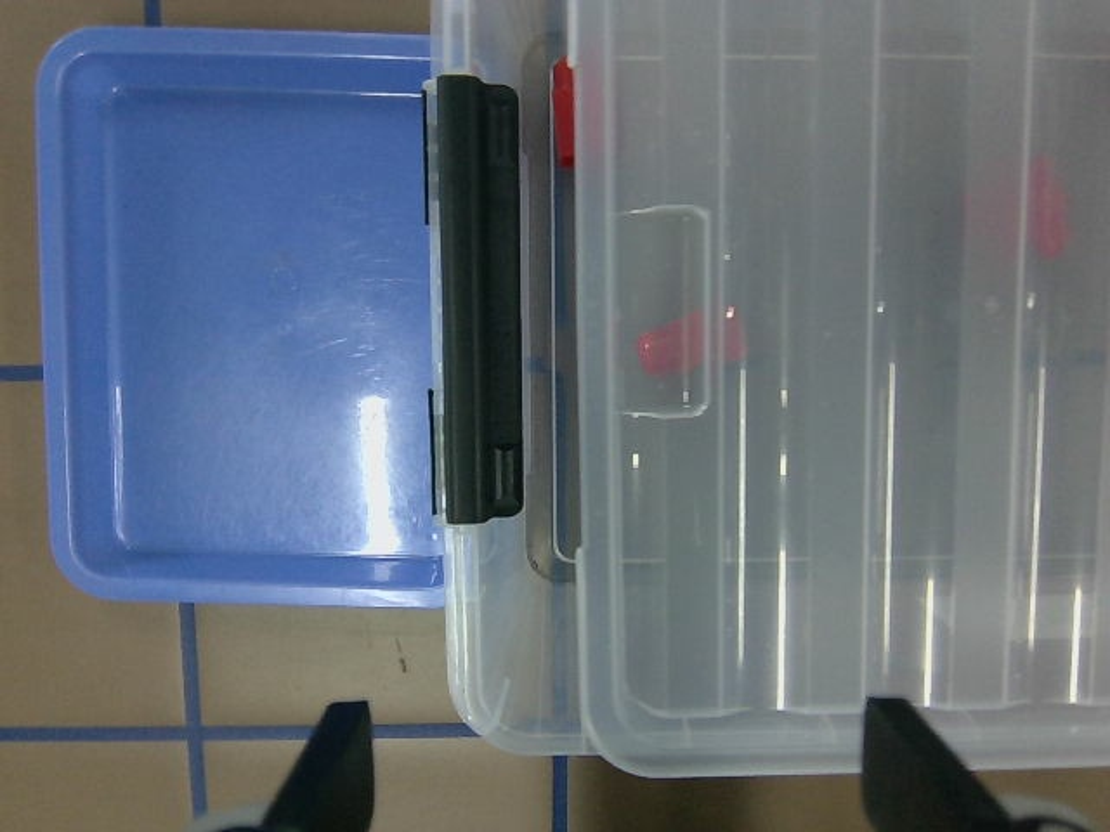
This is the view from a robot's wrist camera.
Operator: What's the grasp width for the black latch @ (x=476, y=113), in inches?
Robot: About 1.2 inches.
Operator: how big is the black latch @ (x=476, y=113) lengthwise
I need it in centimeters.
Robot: About 17.5 centimeters.
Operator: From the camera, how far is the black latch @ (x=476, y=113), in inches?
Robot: About 12.4 inches.
